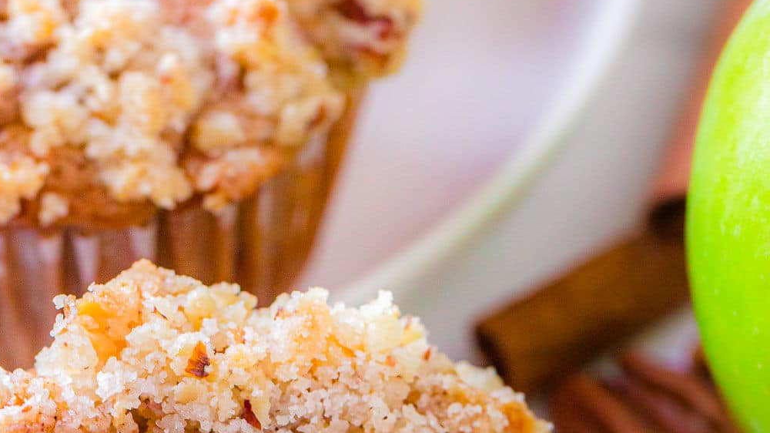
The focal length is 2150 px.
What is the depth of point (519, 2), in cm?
32.5
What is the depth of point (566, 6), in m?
0.318
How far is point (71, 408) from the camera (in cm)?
20.8
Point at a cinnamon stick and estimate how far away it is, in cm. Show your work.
Pixel: (589, 307)
Opposite edges: (494, 366), (683, 250)
Apparent size = sqrt((683 - 494)^2 + (366 - 250)^2) = 222 px
Real size ≈ 3.0 cm
Distance = focal length * real size / apparent size = 2150 * 3.0 / 222 = 29.1 cm
